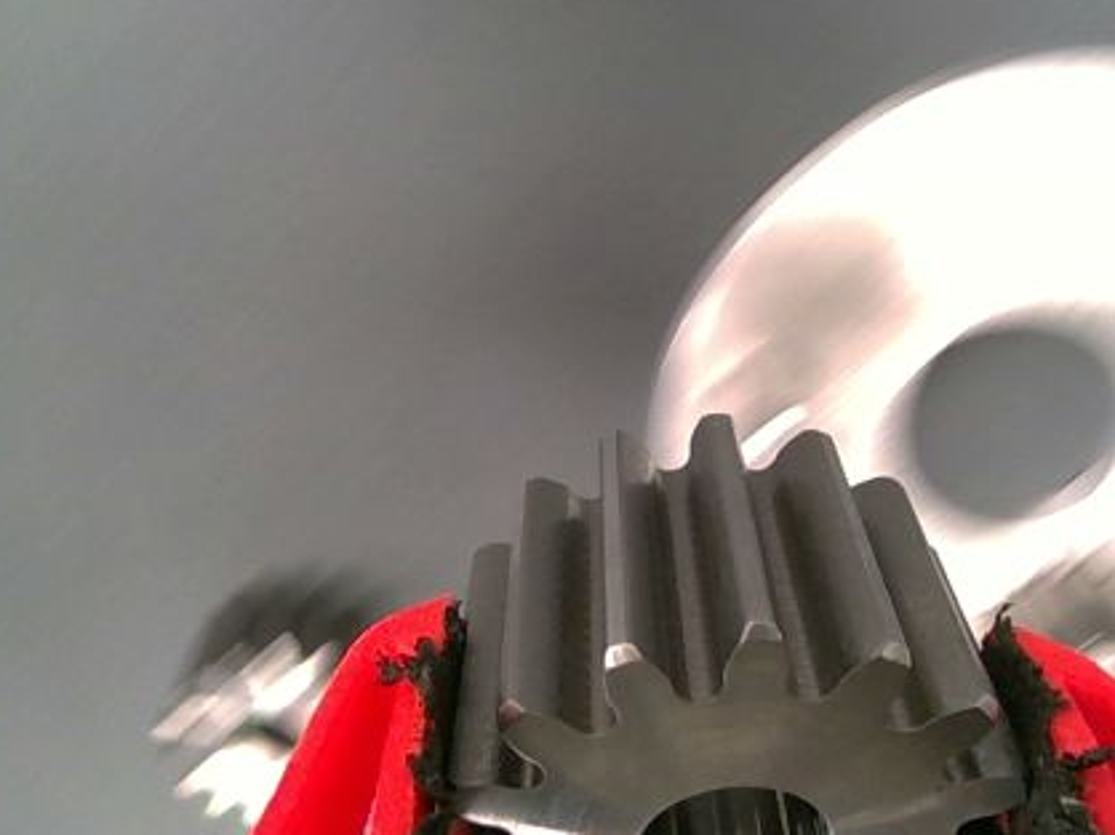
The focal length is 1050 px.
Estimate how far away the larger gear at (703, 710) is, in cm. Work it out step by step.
Real span ~ 4.1 cm
Edges: (460, 706), (999, 717)
Span in the image = sqrt((999 - 460)**2 + (717 - 706)**2) = 539 px
Distance from the camera = focal length * real span / span in the image = 1050 * 4.1 / 539 = 8.0 cm
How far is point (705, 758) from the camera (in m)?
0.08
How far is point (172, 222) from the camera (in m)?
0.18
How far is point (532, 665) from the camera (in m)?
0.08
